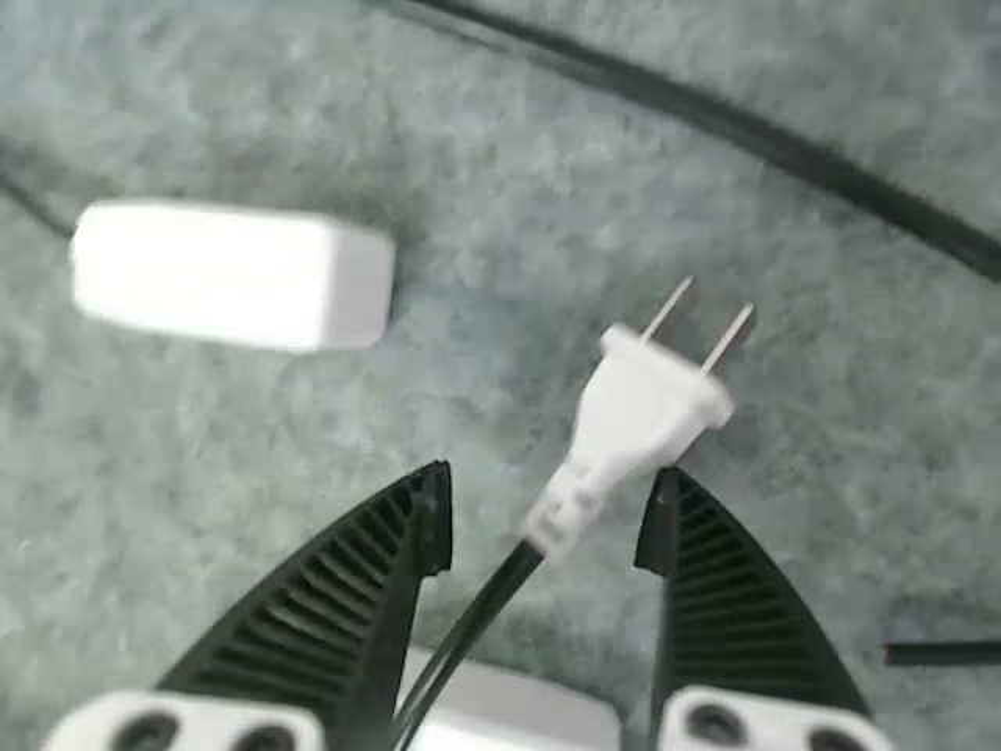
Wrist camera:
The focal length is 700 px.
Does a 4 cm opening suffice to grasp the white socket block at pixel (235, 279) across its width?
yes
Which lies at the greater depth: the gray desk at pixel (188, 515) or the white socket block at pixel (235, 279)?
the gray desk
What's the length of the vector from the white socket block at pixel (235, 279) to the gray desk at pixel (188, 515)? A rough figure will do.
approx. 6 cm
